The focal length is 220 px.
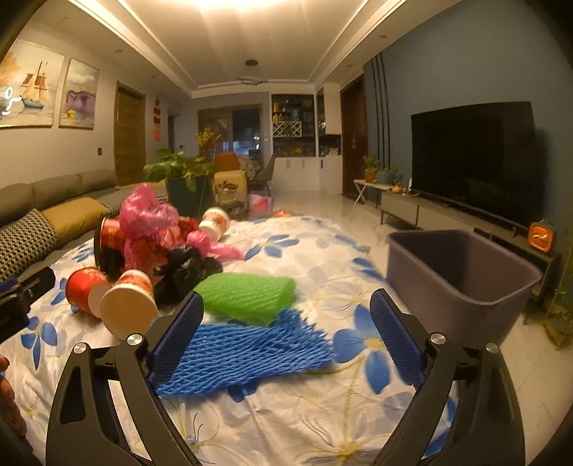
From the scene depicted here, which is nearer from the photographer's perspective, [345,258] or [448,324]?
[448,324]

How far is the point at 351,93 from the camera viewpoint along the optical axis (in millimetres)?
3568

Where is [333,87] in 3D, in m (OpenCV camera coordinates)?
(1.032, -3.183, 3.942)

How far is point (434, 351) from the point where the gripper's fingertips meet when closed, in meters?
0.089

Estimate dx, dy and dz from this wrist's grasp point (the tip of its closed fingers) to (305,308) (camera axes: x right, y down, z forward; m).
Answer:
(0.020, 0.045, 0.106)

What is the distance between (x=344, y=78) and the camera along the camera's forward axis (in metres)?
3.506

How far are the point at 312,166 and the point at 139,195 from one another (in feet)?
16.670

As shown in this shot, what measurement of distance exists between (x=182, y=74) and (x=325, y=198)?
3.768 m

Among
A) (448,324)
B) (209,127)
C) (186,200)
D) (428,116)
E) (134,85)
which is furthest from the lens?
(209,127)

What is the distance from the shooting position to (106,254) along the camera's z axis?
11.51 inches

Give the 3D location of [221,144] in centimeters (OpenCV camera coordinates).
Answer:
(-152.9, -215.4, 479.2)

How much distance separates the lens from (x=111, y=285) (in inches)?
9.13

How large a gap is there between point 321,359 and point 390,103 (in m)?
3.226

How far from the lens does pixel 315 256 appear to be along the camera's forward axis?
0.344 m

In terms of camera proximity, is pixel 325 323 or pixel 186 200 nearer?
pixel 325 323

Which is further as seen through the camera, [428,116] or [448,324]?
[428,116]

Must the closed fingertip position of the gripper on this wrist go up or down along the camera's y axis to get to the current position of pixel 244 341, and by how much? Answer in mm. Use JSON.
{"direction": "down", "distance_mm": 67}

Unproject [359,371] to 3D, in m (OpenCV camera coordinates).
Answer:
(0.067, 0.125, 0.168)

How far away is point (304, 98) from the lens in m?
4.551

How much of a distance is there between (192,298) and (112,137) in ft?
10.711

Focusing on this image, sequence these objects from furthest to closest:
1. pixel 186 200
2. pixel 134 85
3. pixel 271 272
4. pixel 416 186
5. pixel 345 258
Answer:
pixel 134 85, pixel 416 186, pixel 186 200, pixel 345 258, pixel 271 272

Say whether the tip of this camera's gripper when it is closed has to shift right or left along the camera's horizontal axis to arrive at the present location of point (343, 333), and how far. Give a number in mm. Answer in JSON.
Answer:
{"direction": "right", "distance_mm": 57}

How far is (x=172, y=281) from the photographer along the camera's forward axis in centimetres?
26.2

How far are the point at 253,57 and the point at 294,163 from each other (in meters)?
2.653

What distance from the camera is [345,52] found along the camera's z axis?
2497 millimetres

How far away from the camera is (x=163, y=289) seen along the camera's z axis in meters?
0.259

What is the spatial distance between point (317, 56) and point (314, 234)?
406.8 cm
